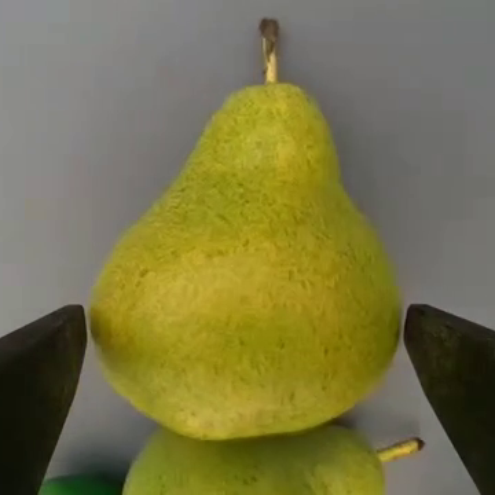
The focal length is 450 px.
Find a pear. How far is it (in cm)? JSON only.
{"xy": [245, 308], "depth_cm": 9.4}
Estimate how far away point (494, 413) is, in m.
0.078
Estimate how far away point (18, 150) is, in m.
0.150
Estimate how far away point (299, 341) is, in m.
0.094
